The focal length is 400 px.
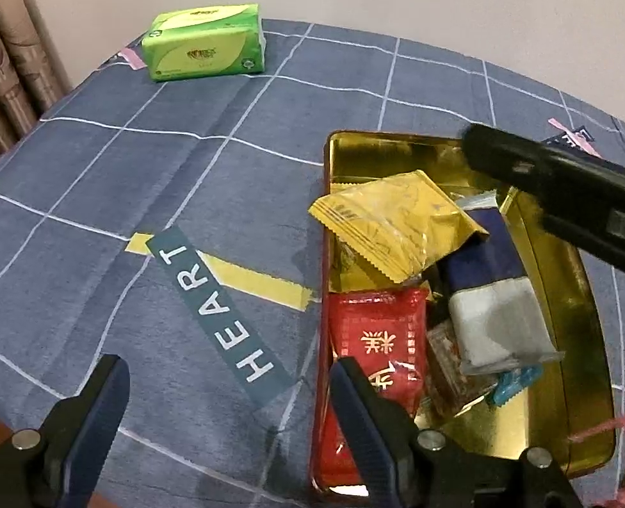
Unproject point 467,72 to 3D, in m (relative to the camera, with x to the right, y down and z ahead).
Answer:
(0.212, -0.229, 0.447)

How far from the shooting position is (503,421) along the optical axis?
0.682 feet

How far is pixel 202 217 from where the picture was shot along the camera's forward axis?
0.283 metres

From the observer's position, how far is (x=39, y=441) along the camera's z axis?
6.2cm

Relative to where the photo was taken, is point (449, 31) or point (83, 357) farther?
point (449, 31)

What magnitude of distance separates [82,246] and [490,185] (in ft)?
1.100

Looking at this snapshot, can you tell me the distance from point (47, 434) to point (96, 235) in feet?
0.782

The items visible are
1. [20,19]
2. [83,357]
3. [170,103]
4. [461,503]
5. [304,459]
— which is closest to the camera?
[461,503]

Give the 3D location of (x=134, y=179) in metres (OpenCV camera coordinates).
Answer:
(-0.150, -0.065, 0.307)

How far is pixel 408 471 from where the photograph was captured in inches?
2.79

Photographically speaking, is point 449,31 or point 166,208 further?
point 449,31

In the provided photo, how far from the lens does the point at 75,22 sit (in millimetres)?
586

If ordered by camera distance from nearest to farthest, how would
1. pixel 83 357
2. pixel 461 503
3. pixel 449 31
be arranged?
1. pixel 461 503
2. pixel 83 357
3. pixel 449 31

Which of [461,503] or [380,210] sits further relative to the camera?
[380,210]

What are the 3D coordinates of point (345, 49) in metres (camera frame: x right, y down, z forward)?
(0.053, -0.260, 0.457)

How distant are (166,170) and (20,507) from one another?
30.4 centimetres

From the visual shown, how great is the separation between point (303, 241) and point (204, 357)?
0.106 metres

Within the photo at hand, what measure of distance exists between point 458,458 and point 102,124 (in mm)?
420

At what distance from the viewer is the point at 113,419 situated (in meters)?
0.089

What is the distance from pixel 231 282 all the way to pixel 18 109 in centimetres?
75.7

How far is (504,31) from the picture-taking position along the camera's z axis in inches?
16.96

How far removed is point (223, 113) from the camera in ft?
1.194

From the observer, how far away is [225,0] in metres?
0.511
